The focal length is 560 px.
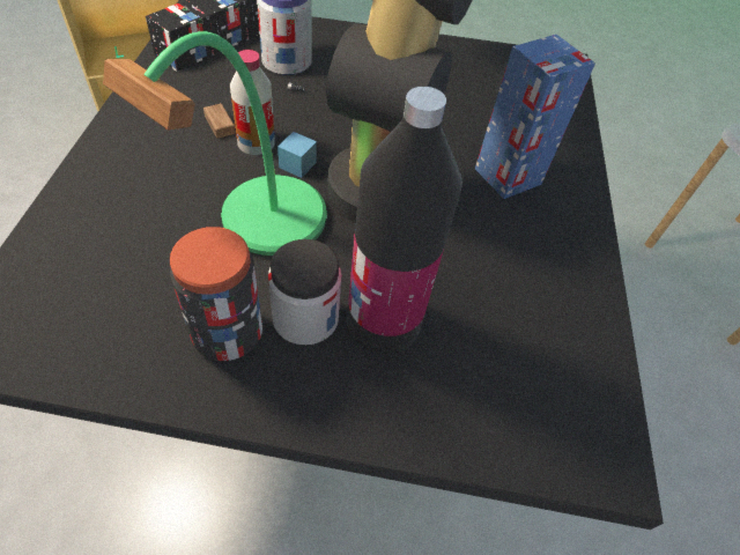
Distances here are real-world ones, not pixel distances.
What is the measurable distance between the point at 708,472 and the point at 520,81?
121.2cm

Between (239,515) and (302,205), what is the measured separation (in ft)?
2.764

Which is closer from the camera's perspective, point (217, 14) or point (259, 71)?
point (259, 71)

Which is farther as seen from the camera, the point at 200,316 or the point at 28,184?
the point at 28,184

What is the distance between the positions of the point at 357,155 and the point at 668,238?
1554 mm

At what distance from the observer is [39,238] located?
0.699 metres

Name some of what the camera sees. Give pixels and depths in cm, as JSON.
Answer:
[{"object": "cube", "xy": [297, 154], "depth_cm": 77.6}, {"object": "jar", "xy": [217, 291], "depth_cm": 51.7}, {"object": "block", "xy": [219, 120], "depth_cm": 83.9}]

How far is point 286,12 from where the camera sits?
0.862 metres

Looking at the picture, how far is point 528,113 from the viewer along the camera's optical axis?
0.706 meters

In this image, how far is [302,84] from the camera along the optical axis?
0.941 meters

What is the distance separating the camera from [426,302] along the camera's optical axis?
0.593 meters

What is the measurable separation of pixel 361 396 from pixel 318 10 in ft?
8.046

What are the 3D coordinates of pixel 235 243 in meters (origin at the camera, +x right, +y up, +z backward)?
(-0.132, 0.033, -0.539)

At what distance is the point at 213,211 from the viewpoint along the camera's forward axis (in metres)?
0.753

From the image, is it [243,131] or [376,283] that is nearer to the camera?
[376,283]

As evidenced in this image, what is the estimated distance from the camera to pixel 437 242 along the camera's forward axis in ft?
1.648

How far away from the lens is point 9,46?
226.9 centimetres

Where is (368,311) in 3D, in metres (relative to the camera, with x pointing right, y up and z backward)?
(-0.002, -0.036, -0.586)
